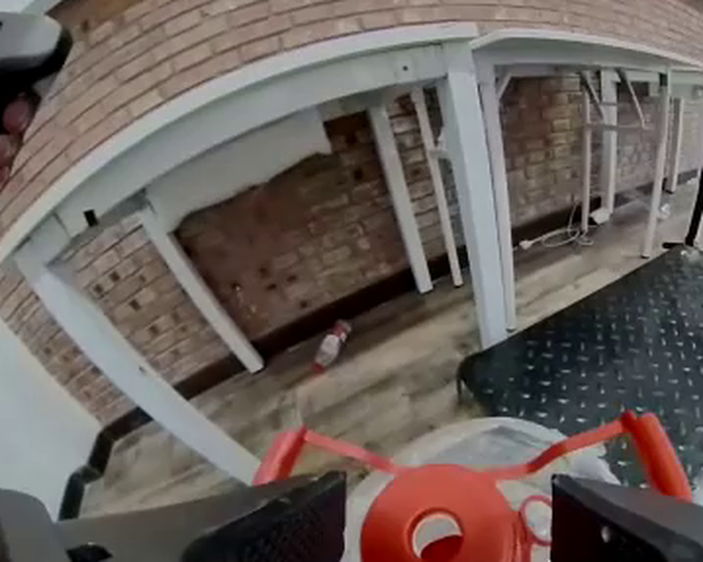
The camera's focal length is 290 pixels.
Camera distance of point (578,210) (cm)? around 120.3 cm
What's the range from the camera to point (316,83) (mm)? around 396 mm
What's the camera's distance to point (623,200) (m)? around 1.214 m
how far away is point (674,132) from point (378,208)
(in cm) around 185.1 cm
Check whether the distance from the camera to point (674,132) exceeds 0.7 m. yes
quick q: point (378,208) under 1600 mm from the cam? yes
